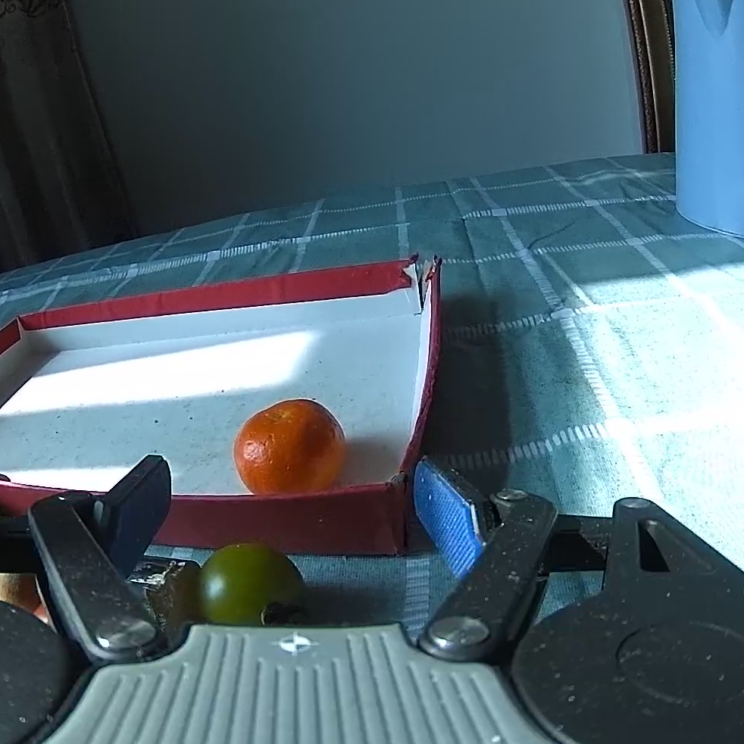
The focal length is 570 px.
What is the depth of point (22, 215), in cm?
108.5
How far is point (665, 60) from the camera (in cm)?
70.9
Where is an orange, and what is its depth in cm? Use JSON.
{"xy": [292, 446], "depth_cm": 20.9}
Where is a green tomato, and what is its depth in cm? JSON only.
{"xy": [242, 579], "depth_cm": 15.6}
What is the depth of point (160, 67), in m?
1.200
